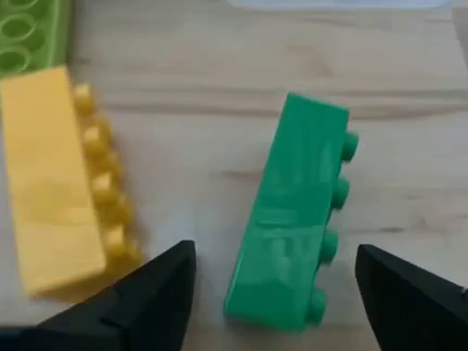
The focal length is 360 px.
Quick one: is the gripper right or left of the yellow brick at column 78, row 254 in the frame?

right

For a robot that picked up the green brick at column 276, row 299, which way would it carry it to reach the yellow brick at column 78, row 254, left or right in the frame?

left

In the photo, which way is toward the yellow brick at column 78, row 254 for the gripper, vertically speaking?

up

